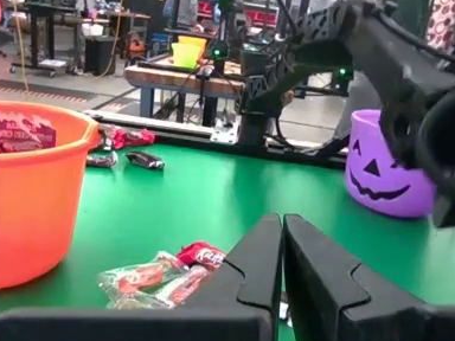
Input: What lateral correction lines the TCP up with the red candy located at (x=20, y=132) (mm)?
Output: Should be 243 millimetres to the left.
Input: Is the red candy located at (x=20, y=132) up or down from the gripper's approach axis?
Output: Move the gripper down.
